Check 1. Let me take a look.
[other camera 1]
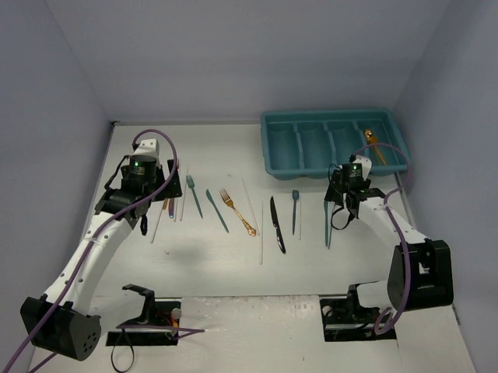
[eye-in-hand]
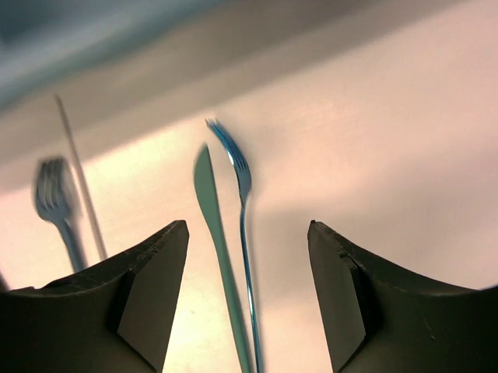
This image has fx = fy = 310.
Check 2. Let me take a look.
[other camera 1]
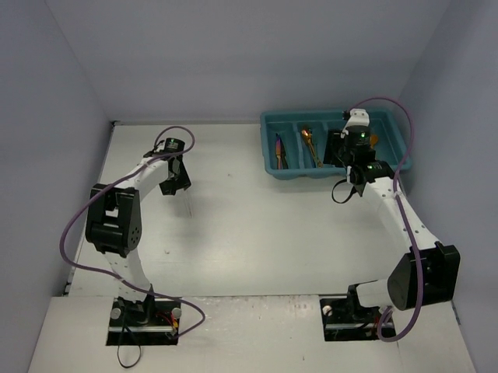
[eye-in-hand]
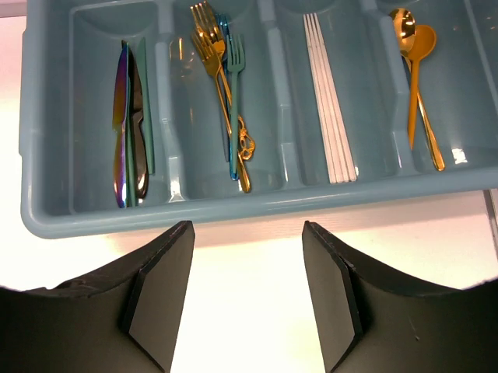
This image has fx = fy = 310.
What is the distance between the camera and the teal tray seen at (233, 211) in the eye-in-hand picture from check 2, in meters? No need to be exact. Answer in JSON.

{"answer_m": 0.27}

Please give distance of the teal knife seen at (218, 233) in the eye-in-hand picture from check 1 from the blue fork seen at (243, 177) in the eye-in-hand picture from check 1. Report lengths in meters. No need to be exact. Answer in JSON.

{"answer_m": 0.05}

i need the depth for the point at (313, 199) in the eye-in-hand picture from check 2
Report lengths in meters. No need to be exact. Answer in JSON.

{"answer_m": 0.27}

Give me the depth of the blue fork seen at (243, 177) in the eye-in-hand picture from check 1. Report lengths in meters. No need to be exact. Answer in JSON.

{"answer_m": 0.22}

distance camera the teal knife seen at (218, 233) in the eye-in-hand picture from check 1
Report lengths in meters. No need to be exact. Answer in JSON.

{"answer_m": 0.23}

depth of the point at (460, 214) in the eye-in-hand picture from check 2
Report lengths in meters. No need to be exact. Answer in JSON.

{"answer_m": 0.35}

